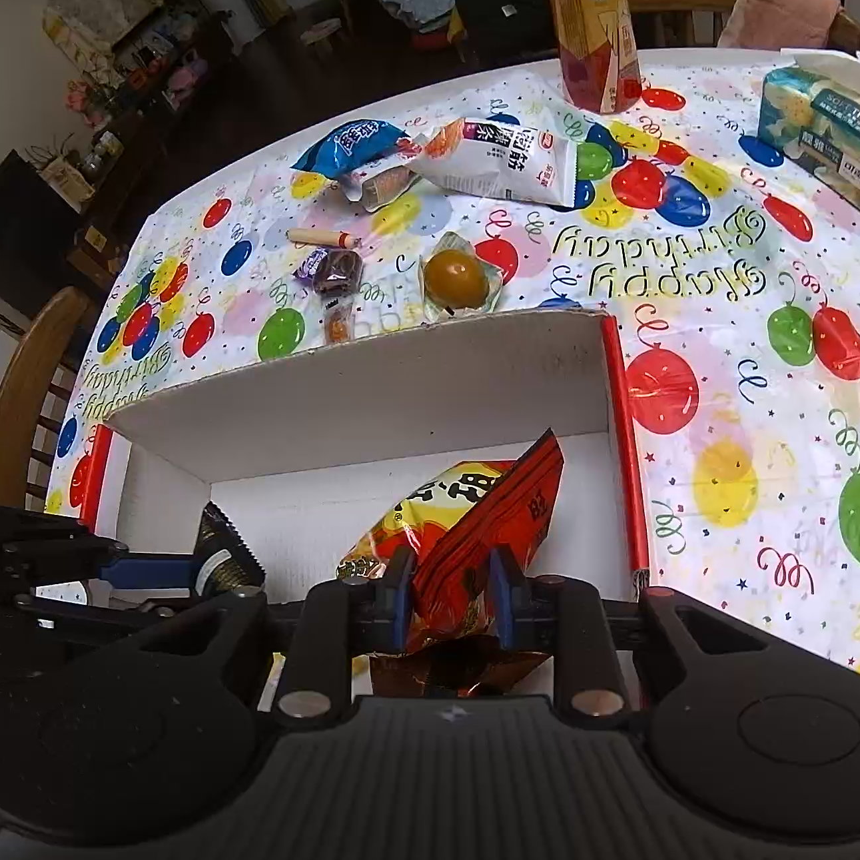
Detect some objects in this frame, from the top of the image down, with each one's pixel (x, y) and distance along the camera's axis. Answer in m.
1. blue snack bag: [352, 144]; 0.352 m
2. white snack bag: [483, 158]; 0.337 m
3. white snack bag: [378, 182]; 0.373 m
4. purple wrapped candy: [340, 273]; 0.347 m
5. wrapped brown egg: [454, 280]; 0.307 m
6. white cardboard box: [304, 452]; 0.286 m
7. black snack wrapper: [222, 562]; 0.215 m

